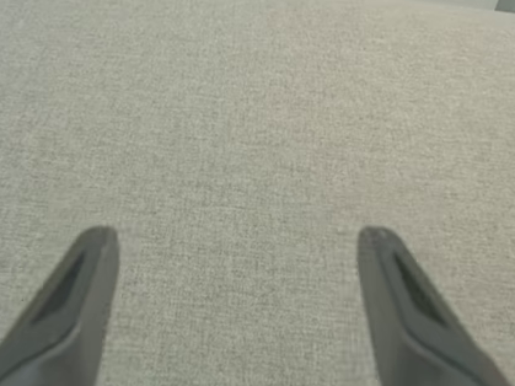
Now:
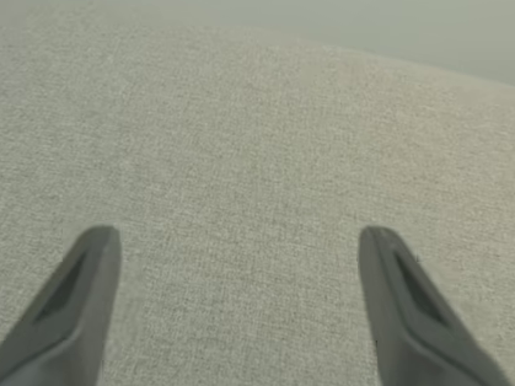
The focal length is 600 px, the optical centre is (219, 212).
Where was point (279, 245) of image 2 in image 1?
[203, 210]
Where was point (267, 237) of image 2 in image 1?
[189, 203]
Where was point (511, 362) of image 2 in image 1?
[473, 314]
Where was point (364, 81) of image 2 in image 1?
[307, 19]
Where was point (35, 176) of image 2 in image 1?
out of view
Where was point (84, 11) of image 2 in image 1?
out of view
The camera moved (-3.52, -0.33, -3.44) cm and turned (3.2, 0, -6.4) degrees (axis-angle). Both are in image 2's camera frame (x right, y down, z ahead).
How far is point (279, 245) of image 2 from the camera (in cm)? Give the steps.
In image 1: (203, 210)
Lens distortion: small
With the camera's turn undone = (203, 210) rotated by (-3.2, 0, 6.4) degrees = (201, 242)
Parallax in x = 201 - 279 = -78 px
Pixels from centre = 201 - 219 = -18 px
Depth = (focal length * move right - pixels from centre * move ahead) / parallax = (600 * (-3.52) - (-18) * (-3.44)) / (-78) = (-2112 - 61.92) / (-78) = -2173.92 / (-78) = 27.9 cm
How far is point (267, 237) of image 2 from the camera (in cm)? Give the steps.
In image 1: (189, 203)
Lens distortion: small
With the camera's turn undone = (189, 203) rotated by (-3.2, 0, 6.4) degrees = (188, 233)
Parallax in x = 188 - 267 = -79 px
Pixels from centre = 188 - 219 = -31 px
Depth = (focal length * move right - pixels from centre * move ahead) / parallax = (600 * (-3.52) - (-31) * (-3.44)) / (-79) = (-2112 - 106.64) / (-79) = -2218.64 / (-79) = 28.1 cm
